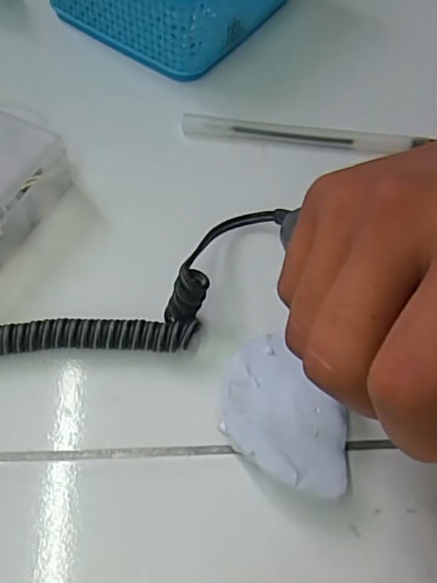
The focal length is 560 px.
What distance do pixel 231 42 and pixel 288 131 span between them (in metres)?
0.08

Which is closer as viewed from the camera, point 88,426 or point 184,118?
point 88,426

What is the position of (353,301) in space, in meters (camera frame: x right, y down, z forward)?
(0.036, 0.002, 0.157)

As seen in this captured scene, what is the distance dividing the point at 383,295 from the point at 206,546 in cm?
12.9

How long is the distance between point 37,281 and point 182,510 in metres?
0.13

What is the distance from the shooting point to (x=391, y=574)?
22.6 centimetres

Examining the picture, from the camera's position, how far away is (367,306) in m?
0.15

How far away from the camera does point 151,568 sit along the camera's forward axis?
22.0 centimetres

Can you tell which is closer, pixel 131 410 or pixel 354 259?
pixel 354 259

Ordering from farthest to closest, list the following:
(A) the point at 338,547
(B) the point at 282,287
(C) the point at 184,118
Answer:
1. (C) the point at 184,118
2. (A) the point at 338,547
3. (B) the point at 282,287

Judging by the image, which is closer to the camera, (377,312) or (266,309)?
(377,312)

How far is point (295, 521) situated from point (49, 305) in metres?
0.15

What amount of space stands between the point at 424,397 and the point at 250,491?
0.387 feet

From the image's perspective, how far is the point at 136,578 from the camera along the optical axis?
21.8cm

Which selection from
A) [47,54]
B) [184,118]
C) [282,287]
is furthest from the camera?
[47,54]

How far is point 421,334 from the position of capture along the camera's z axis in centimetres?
14.0

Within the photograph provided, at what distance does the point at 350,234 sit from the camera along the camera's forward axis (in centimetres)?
17.0

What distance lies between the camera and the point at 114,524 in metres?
0.23

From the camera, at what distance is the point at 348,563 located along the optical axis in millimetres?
226

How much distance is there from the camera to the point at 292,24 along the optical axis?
0.37 m

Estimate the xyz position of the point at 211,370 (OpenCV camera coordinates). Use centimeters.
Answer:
(-0.4, 3.4, 25.3)

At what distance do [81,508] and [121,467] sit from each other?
0.02 metres

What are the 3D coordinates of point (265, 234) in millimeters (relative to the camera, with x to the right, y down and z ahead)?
(23, -30, 288)
